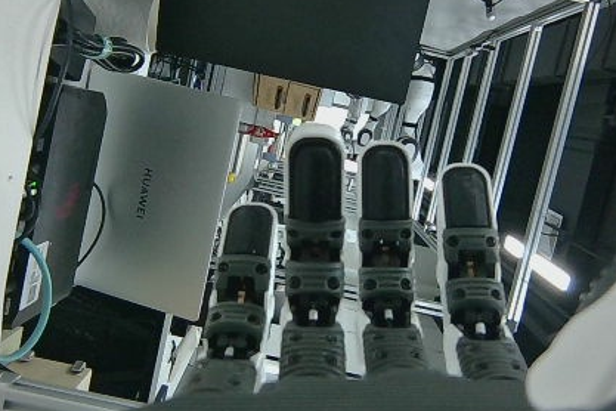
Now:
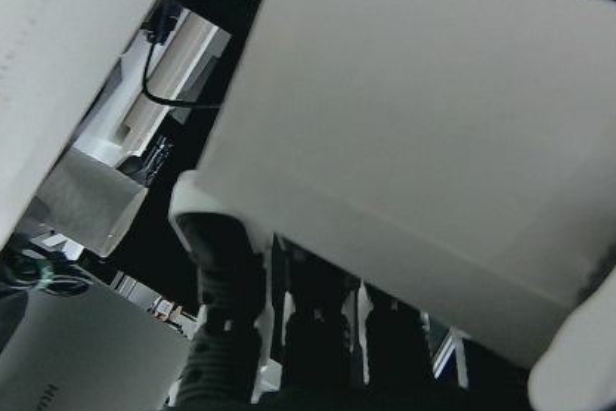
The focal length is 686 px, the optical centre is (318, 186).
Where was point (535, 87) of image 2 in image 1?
out of view
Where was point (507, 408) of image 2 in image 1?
on the gripper
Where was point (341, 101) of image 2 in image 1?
out of view
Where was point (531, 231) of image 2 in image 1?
out of view
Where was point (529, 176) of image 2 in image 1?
out of view
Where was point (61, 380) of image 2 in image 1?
[152, 164]
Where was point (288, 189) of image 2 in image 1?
out of view
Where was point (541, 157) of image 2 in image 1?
out of view
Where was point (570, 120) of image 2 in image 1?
out of view
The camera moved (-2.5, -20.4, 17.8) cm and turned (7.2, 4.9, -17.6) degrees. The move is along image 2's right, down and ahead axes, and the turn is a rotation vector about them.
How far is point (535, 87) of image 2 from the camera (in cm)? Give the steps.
Match in image 1: out of view, so can't triangulate
Estimated depth: about 9.5 cm
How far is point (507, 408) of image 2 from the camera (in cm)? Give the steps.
Match in image 1: it moves with the camera, so can't triangulate
Estimated depth: about 9.3 cm
